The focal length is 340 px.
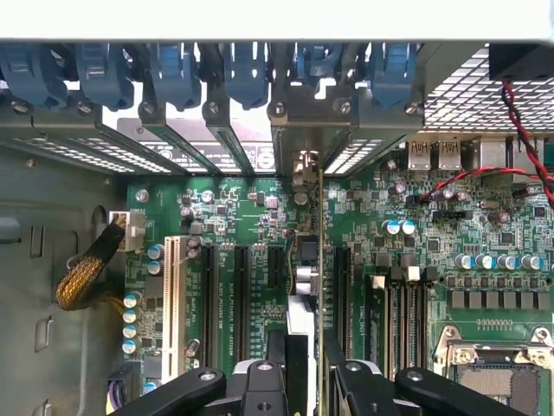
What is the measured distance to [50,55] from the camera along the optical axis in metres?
0.096

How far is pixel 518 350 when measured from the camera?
0.205 metres

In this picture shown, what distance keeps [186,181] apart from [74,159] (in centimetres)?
6.9

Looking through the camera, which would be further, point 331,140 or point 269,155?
point 269,155

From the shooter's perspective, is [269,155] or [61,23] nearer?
[61,23]

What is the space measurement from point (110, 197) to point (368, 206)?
0.525ft

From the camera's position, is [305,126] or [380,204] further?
[380,204]

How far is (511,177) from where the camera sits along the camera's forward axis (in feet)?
0.610

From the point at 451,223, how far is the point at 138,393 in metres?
0.220

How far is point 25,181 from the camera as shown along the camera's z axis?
14.1cm

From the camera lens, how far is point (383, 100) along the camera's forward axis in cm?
9.8

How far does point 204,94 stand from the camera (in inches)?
4.14

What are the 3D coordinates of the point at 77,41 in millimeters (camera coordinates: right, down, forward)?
(-39, -34, 66)

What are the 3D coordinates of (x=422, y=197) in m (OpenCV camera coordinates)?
(0.087, -0.009, 0.202)

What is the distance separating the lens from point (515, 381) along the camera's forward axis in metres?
0.205

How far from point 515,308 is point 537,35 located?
19.5 centimetres

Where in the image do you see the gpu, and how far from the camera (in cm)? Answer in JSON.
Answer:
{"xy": [305, 281], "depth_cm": 15.8}

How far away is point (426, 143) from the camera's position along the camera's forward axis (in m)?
0.198
